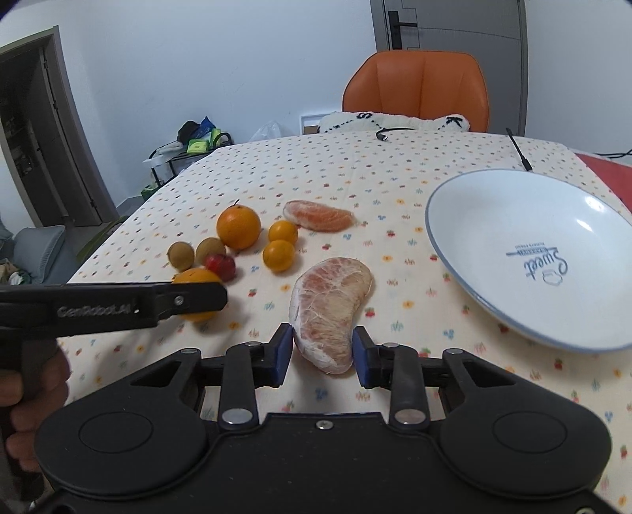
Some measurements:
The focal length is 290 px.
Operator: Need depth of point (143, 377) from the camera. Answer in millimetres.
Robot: around 68 millimetres
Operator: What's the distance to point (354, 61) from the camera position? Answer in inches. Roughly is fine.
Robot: around 54 inches
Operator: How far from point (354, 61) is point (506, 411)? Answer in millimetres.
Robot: around 1743 millimetres
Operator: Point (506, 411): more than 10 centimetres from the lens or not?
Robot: no
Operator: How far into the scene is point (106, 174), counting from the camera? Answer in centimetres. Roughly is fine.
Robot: around 204 centimetres
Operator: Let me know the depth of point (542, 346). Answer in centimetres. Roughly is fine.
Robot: around 14 centimetres
